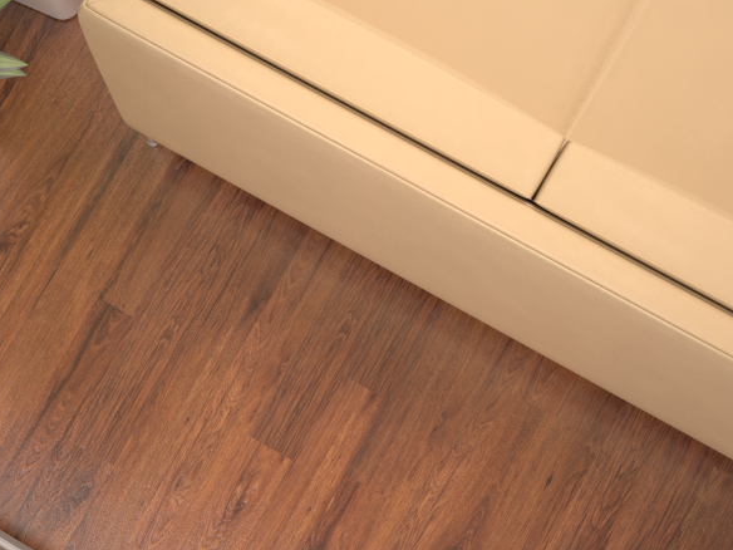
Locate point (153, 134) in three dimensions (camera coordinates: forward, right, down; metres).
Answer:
(2.57, -0.49, -0.32)

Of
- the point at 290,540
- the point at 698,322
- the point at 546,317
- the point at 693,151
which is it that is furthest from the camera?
the point at 290,540

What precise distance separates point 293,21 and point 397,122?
0.26 metres

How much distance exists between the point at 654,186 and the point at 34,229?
60.5 inches

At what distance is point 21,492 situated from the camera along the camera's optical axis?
261cm

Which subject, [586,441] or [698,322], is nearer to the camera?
[698,322]

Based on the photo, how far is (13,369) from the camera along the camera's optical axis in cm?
267

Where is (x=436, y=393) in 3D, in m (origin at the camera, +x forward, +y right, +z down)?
(2.71, 0.17, 0.29)

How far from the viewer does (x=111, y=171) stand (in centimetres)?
279

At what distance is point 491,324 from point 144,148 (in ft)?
3.23

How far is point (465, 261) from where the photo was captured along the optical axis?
2.20 meters

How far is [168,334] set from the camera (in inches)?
107

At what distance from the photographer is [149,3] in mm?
2048

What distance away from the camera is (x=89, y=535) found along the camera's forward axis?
2.59 metres

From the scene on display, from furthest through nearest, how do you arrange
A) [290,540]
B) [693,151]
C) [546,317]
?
[290,540], [693,151], [546,317]

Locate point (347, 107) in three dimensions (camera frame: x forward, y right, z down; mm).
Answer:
(2019, -37, -296)

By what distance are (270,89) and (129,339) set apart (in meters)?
0.94

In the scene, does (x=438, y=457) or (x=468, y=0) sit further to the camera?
(x=438, y=457)

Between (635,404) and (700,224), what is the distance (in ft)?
2.26

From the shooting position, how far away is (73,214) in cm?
277

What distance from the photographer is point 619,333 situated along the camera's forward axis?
2.11 metres

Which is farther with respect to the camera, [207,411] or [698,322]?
[207,411]

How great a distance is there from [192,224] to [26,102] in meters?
0.54
